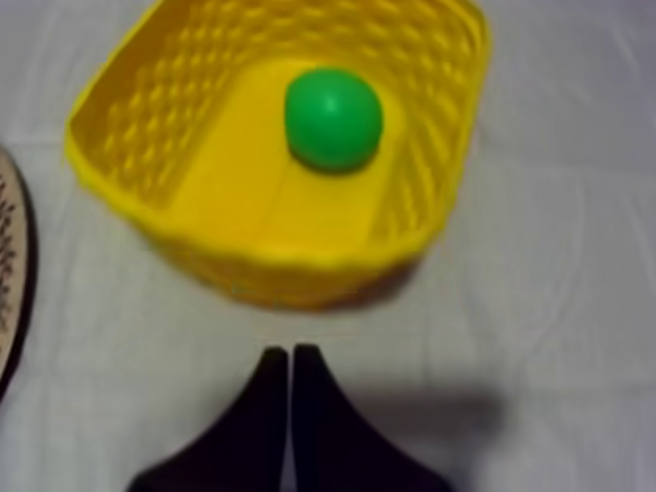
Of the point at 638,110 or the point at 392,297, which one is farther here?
the point at 638,110

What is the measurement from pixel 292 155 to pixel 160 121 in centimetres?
8.9

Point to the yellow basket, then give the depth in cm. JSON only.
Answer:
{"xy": [246, 249], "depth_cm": 18.5}

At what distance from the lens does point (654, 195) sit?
33.8cm

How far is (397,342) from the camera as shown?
11.16 inches

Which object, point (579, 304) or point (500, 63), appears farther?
point (500, 63)

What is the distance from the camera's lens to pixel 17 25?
37.5cm

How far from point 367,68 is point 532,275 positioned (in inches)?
7.15

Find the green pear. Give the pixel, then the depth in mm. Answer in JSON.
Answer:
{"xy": [335, 117], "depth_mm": 291}

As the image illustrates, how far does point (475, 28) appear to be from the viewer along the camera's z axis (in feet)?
0.860

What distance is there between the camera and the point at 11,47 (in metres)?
0.364

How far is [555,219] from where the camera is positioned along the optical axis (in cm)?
32.3

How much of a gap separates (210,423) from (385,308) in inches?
4.66

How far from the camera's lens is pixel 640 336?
0.290 meters

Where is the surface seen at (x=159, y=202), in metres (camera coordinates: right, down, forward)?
(-0.102, -0.027, 0.296)

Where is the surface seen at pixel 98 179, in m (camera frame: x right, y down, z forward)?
(-0.095, -0.028, 0.195)

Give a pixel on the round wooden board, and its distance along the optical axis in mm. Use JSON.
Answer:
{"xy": [5, 236], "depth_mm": 280}

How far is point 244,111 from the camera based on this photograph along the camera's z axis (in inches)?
13.36

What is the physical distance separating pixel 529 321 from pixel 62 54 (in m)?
0.407

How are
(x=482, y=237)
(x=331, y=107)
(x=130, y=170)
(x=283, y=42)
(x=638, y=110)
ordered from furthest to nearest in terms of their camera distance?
(x=638, y=110)
(x=283, y=42)
(x=482, y=237)
(x=331, y=107)
(x=130, y=170)
